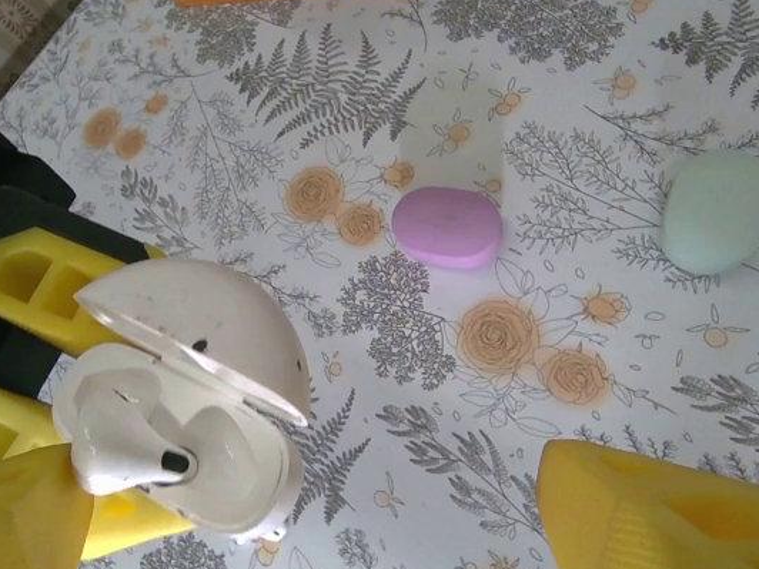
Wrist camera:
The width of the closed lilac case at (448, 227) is 6.0cm.
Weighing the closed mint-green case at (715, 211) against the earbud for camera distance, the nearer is the earbud.
